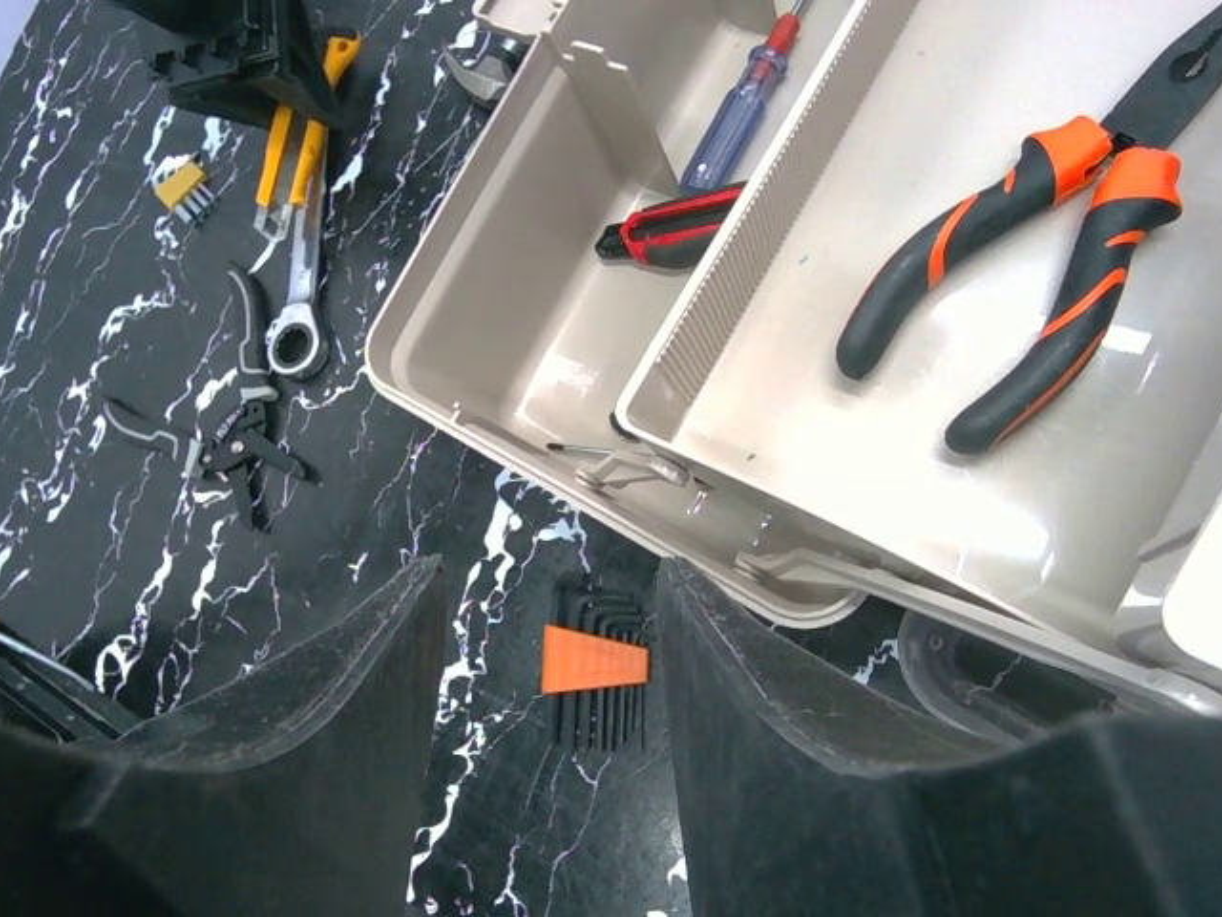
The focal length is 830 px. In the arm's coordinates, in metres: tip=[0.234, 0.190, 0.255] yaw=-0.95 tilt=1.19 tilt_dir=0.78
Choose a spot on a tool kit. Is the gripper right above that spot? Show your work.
Tool kit: at (858, 214)
Where the gripper would land: (732, 649)
Gap right in the picture: about 0.070 m
Gap up in the picture: about 0.123 m
Picture right, in the arm's axes = (cos(yaw), sin(yaw)) = (cos(-0.95), sin(-0.95)) = (0.582, -0.813)
Picture up, in the arm's axes = (-sin(yaw), cos(yaw)) = (0.813, 0.582)
Move = gap right * picture right + gap up * picture up = 0.070 * (0.582, -0.813) + 0.123 * (0.813, 0.582) = (0.141, 0.015) m
Target = tip + move = (0.234, 0.190) + (0.141, 0.015) = (0.375, 0.205) m
Length of the move = sqrt(0.141^2 + 0.015^2) = 0.142 m
Lined up (within 0.02 m)? 0.142 >= 0.02, so no
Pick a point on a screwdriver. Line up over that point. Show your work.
Screwdriver: at (734, 125)
Where the gripper would land: (732, 649)
Gap right in the picture: about 0.022 m
Gap up in the picture: about 0.250 m
Picture right, in the arm's axes = (cos(yaw), sin(yaw)) = (cos(-0.95), sin(-0.95)) = (0.582, -0.813)
Picture up, in the arm's axes = (-sin(yaw), cos(yaw)) = (0.813, 0.582)
Move = gap right * picture right + gap up * picture up = 0.022 * (0.582, -0.813) + 0.250 * (0.813, 0.582) = (0.216, 0.128) m
Target = tip + move = (0.234, 0.190) + (0.216, 0.128) = (0.450, 0.318) m
Length of the move = sqrt(0.216^2 + 0.128^2) = 0.251 m
Already lined up (within 0.02 m)? 0.251 >= 0.02, so no
